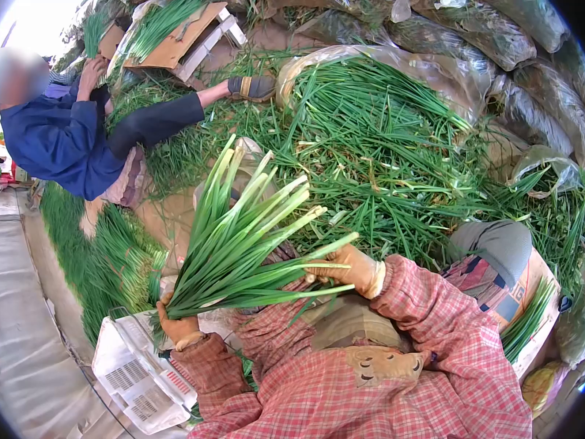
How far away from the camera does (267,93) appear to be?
73.4 centimetres

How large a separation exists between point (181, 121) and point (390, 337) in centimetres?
81.9

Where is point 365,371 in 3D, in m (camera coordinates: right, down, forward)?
(0.082, 0.165, 0.195)

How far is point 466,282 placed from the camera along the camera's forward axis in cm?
29.7

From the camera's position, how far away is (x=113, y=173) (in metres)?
0.64

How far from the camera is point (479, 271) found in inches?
11.13

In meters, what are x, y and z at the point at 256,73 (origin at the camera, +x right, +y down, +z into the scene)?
(-0.146, -0.609, 0.788)

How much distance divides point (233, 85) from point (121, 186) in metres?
0.60

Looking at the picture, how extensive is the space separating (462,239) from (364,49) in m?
0.70

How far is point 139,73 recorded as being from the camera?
0.70 m

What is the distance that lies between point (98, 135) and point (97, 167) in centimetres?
15.1

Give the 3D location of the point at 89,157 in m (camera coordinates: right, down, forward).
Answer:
(-0.724, -0.224, 0.534)

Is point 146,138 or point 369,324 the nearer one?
point 369,324

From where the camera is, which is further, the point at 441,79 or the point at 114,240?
the point at 114,240

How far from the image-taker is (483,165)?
2.020ft

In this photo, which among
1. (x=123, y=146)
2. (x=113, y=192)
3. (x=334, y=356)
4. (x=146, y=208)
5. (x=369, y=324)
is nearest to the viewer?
(x=334, y=356)

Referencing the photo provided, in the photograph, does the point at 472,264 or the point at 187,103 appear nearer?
the point at 472,264

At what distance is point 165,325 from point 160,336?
0.11 meters

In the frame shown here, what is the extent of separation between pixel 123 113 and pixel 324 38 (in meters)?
0.92

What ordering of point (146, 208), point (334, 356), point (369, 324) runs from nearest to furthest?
point (334, 356) → point (369, 324) → point (146, 208)

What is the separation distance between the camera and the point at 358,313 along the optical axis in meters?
0.31

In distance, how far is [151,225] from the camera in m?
0.88

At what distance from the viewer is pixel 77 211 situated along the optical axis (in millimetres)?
982
